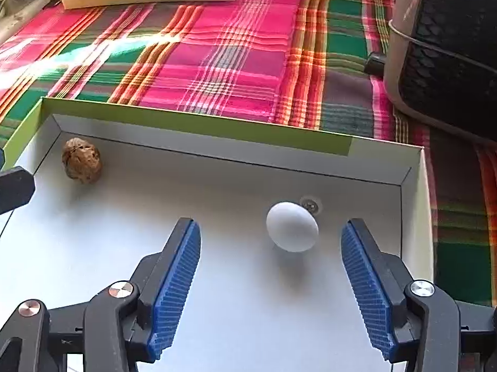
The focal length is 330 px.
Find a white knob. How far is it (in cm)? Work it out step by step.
Location: (291, 226)
Opposite edges: (271, 207), (311, 247)
Size in the image = √((311 - 271)² + (247 - 207)²) = 57 px
Real size ≈ 2.6 cm
Depth = focal length · real size / size in the image = 330 · 2.6 / 57 = 15.1 cm
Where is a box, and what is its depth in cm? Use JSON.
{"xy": [228, 130], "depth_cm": 17.1}
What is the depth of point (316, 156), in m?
0.171
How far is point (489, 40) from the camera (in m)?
0.141
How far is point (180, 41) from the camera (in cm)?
27.8
